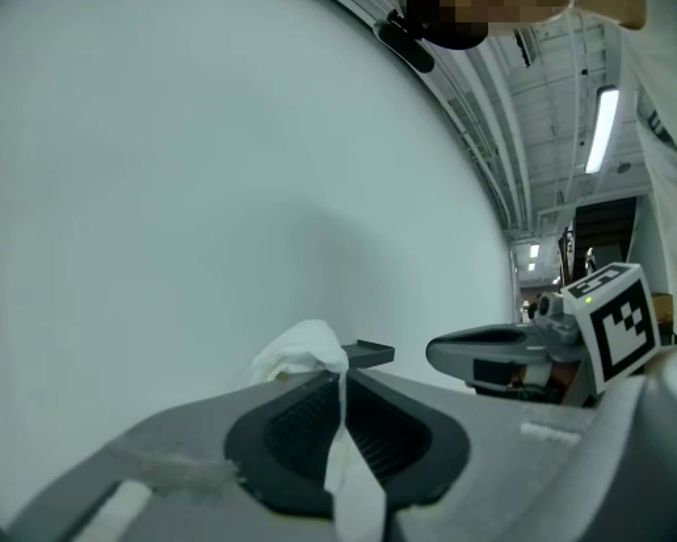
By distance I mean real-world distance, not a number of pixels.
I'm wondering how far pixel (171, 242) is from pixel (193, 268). 1.7 in
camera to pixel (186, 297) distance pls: 8.1 in
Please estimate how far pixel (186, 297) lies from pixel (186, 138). 8.7 in
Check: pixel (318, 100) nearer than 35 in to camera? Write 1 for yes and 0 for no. 1
